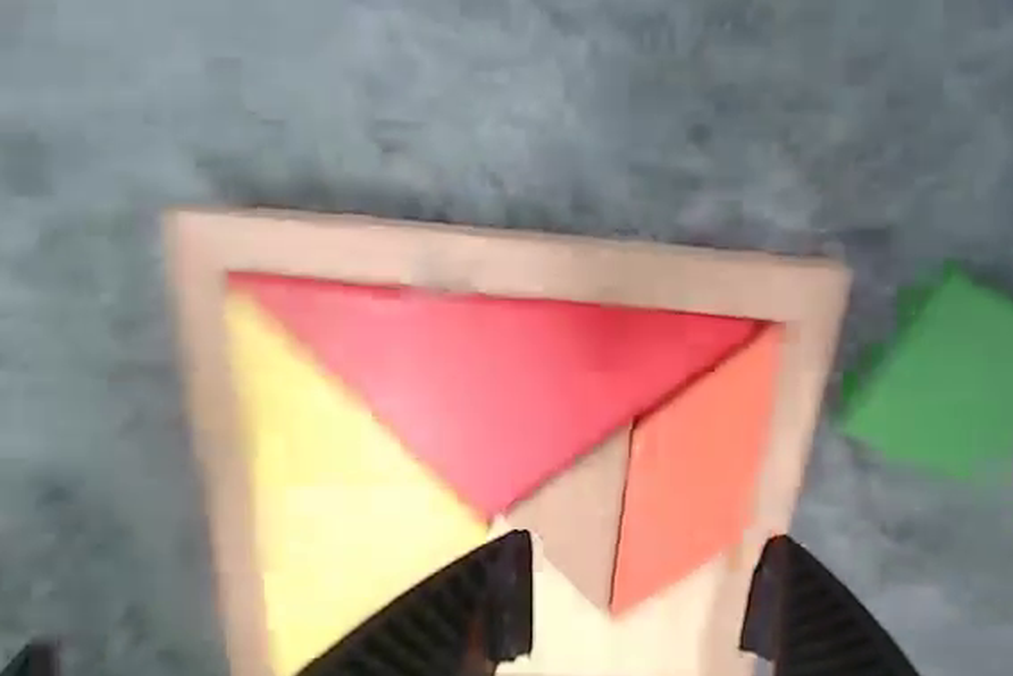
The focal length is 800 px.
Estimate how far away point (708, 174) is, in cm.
14.2
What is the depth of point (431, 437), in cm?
16.0
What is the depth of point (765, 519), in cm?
16.6
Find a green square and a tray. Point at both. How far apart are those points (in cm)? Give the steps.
Green square: at (965, 376), depth ≈ 14.8 cm
Tray: at (502, 251), depth ≈ 14.4 cm
Offset in the image plane ≈ 8.7 cm
Depth offset = 14.8 − 14.4 = 0.4 cm
Distance = √(offset in the image plane² + depth offset²) = √(8.7² + 0.4²) = 8.7 cm
